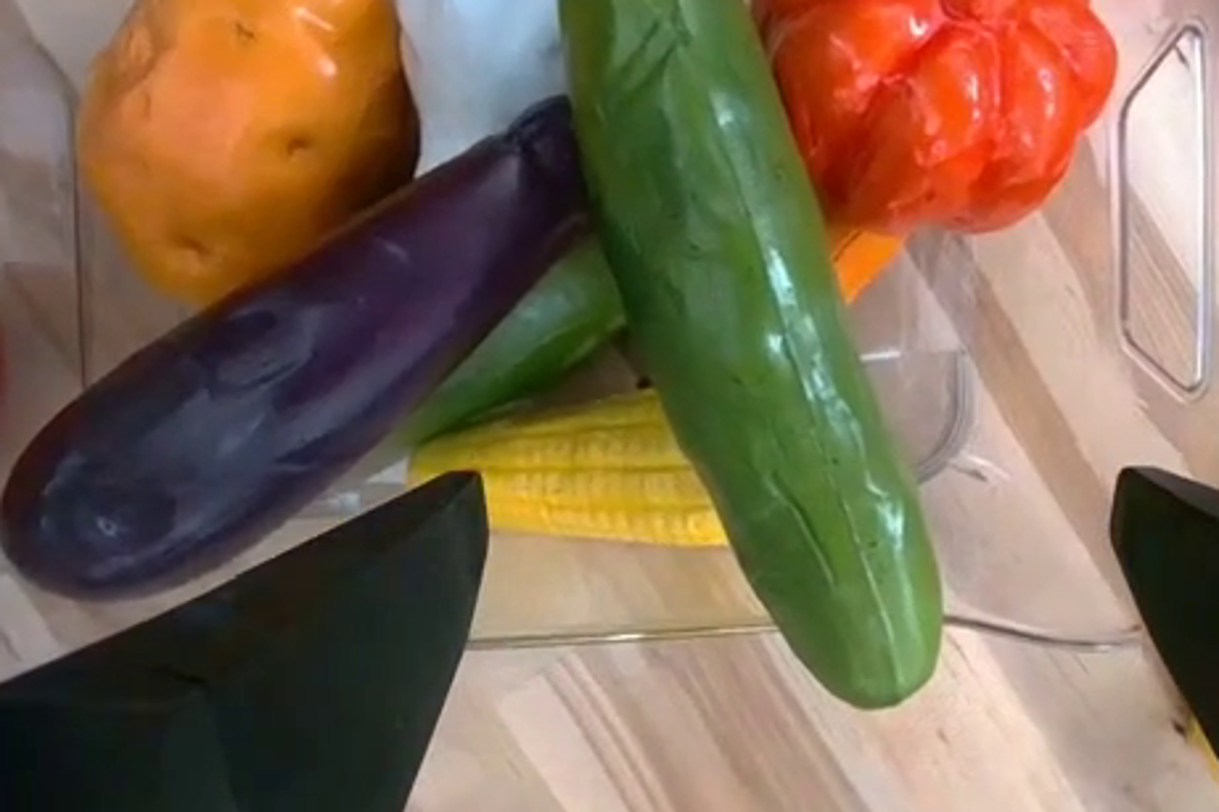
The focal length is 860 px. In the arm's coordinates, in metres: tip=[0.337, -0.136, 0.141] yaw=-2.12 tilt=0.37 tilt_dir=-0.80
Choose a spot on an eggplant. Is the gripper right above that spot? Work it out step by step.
Eggplant: pixel (300, 384)
Spot straight below the gripper: (770, 466)
Gap right in the image ≈ -0.089 m
Gap up in the image ≈ 0.013 m
Image right, in the arm's axes = (cos(yaw), sin(yaw)) = (cos(-2.12), sin(-2.12)) = (-0.522, -0.853)
Image up, in the arm's axes = (-sin(yaw), cos(yaw)) = (0.853, -0.522)
Move = gap right × image right + gap up × image up = -0.089 × (-0.522, -0.853) + 0.013 × (0.853, -0.522) = (0.058, 0.069) m
Target = tip + move = (0.337, -0.136) + (0.058, 0.069) = (0.395, -0.067) m
Length of the move = √(0.058² + 0.069²) = 0.090 m
Lined up (within 0.02 m)? 0.090 ≥ 0.02, so no
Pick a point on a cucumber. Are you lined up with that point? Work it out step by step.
Cucumber: pixel (747, 279)
Spot straight below the gripper: (770, 466)
Gap right in the image ≈ -0.005 m
Gap up in the image ≈ 0.032 m
Image right, in the arm's axes = (cos(yaw), sin(yaw)) = (cos(-2.12), sin(-2.12)) = (-0.522, -0.853)
Image up, in the arm's axes = (-sin(yaw), cos(yaw)) = (0.853, -0.522)
Move = gap right × image right + gap up × image up = -0.005 × (-0.522, -0.853) + 0.032 × (0.853, -0.522) = (0.030, -0.012) m
Target = tip + move = (0.337, -0.136) + (0.030, -0.012) = (0.367, -0.148) m
Length of the move = √(0.030² + (-0.012)²) = 0.032 m
Lined up (within 0.02 m)? 0.032 ≥ 0.02, so no
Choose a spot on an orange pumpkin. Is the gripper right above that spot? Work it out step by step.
Orange pumpkin: pixel (932, 51)
Spot straight below the gripper: (770, 466)
Gap right in the image ≈ 0.034 m
Gap up in the image ≈ 0.080 m
Image right, in the arm's axes = (cos(yaw), sin(yaw)) = (cos(-2.12), sin(-2.12)) = (-0.522, -0.853)
Image up, in the arm's axes = (-sin(yaw), cos(yaw)) = (0.853, -0.522)
Move = gap right × image right + gap up × image up = 0.034 × (-0.522, -0.853) + 0.080 × (0.853, -0.522) = (0.050, -0.071) m
Target = tip + move = (0.337, -0.136) + (0.050, -0.071) = (0.387, -0.207) m
Length of the move = √(0.050² + (-0.071)²) = 0.087 m
Lined up (within 0.02 m)? 0.087 ≥ 0.02, so no
